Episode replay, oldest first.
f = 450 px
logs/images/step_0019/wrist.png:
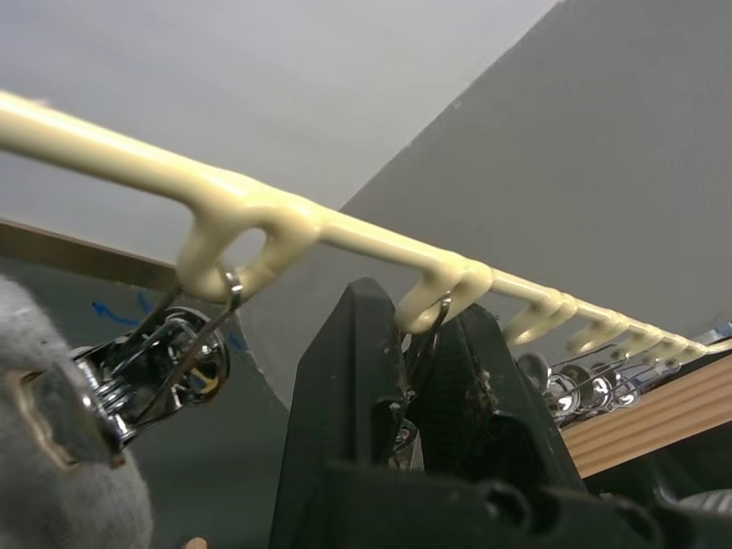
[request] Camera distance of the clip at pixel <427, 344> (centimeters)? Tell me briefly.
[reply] The depth is 7.9 cm.
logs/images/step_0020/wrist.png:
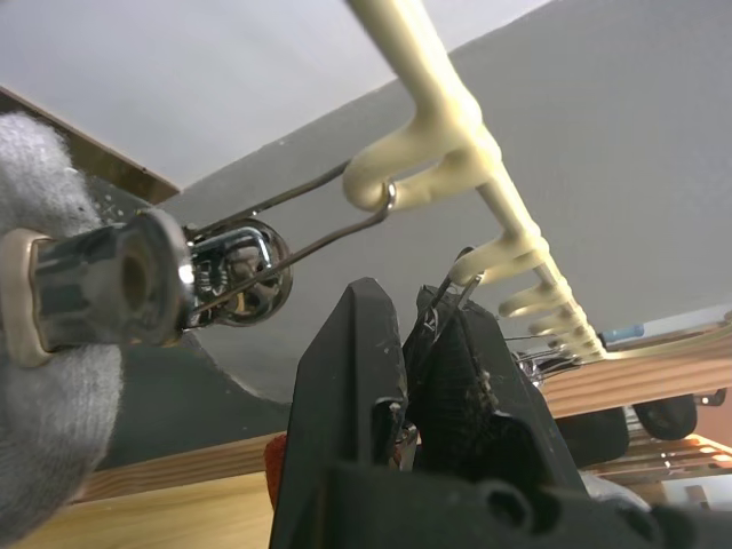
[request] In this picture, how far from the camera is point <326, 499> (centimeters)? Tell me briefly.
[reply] Point <326, 499> sits about 4.8 cm away.
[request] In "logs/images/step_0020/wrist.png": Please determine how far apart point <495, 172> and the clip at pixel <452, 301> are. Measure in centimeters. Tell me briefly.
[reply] 2.4 cm
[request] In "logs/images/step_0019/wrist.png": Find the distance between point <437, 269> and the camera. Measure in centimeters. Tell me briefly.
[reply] Looks like 7.6 cm.
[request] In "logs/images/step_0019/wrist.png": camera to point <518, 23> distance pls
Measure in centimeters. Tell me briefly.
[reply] Estimated at 83.0 cm.
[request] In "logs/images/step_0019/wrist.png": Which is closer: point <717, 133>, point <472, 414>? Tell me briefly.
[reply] That's point <472, 414>.
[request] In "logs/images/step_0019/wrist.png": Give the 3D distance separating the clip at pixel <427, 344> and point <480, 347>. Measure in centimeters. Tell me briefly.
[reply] About 1.0 cm, straight-line.
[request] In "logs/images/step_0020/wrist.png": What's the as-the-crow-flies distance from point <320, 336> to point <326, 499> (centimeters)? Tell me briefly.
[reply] I'd say 3.3 cm.
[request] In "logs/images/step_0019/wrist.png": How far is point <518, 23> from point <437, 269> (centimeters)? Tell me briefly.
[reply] Approximately 93.4 cm.
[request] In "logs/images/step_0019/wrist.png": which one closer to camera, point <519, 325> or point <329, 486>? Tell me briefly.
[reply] Point <329, 486>, it seems.
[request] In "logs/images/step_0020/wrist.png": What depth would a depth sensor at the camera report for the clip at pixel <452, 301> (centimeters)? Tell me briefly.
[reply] Its depth is about 8.2 cm.
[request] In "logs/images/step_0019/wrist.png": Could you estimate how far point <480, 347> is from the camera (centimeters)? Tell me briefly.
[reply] Looks like 7.4 cm.
